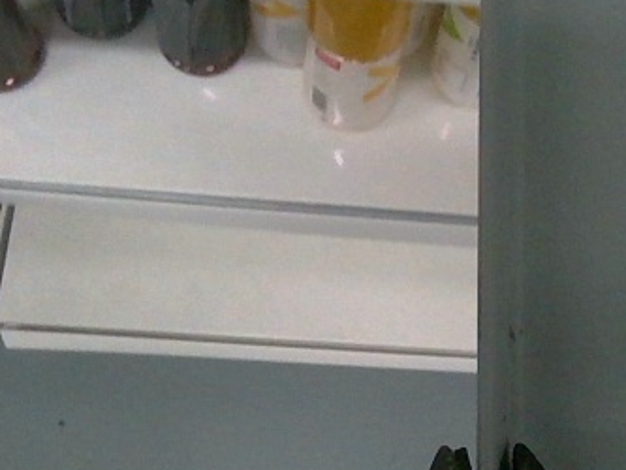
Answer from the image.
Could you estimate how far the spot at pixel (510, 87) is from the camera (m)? ~0.122 meters
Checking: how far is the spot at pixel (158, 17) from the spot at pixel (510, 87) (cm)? ~44.0 centimeters
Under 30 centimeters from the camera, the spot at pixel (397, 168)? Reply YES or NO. NO
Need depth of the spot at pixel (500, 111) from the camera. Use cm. ~11.8 centimeters
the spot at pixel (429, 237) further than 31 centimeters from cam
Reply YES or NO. YES
